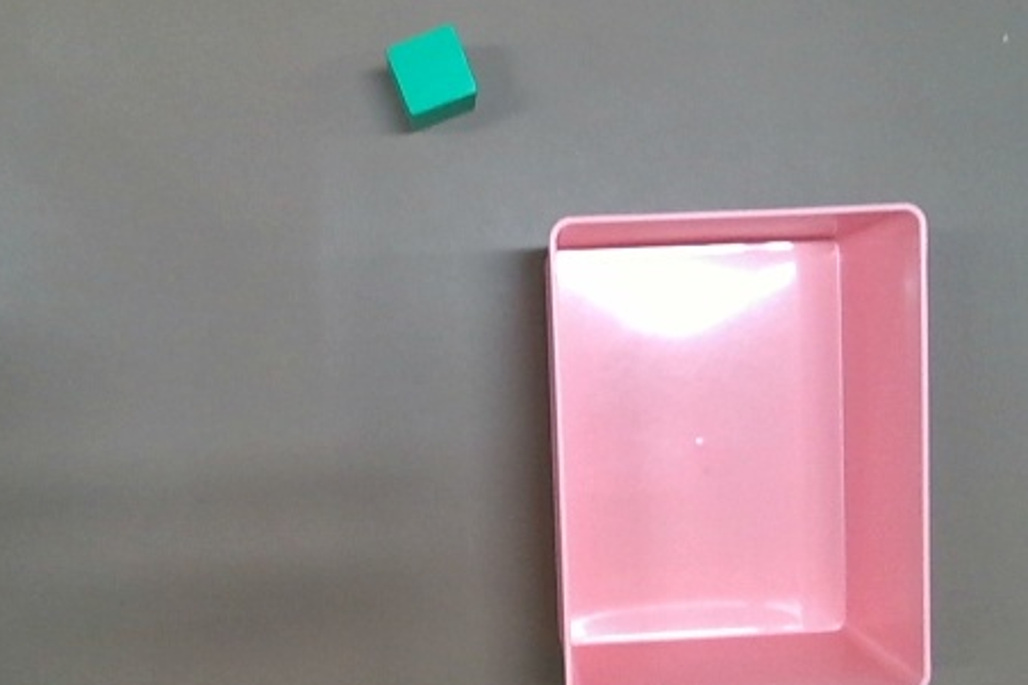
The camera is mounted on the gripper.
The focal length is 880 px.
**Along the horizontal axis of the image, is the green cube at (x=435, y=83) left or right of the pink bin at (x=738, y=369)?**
left

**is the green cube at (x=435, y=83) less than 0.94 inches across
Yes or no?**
no

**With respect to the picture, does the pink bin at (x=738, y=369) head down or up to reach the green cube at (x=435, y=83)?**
up

